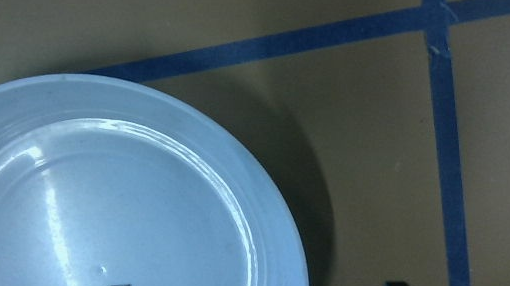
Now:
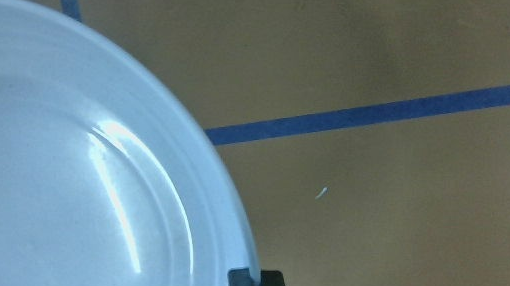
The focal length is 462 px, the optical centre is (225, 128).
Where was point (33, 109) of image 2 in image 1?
out of view
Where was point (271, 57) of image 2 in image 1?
out of view
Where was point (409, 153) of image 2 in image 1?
[282, 96]
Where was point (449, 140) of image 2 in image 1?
[326, 79]
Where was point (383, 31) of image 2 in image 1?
out of view
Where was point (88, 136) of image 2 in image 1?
out of view
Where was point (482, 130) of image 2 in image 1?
[361, 66]
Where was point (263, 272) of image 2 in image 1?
on the gripper
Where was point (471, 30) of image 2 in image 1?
out of view
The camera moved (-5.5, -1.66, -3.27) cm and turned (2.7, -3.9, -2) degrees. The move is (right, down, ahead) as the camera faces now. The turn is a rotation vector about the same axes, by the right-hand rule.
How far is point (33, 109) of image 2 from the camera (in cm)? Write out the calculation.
Match in image 1: out of view, so can't triangulate
Depth by eye ≈ 19.6 cm
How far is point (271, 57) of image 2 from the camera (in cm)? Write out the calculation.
Match in image 1: out of view, so can't triangulate
Depth by eye ≈ 24.2 cm
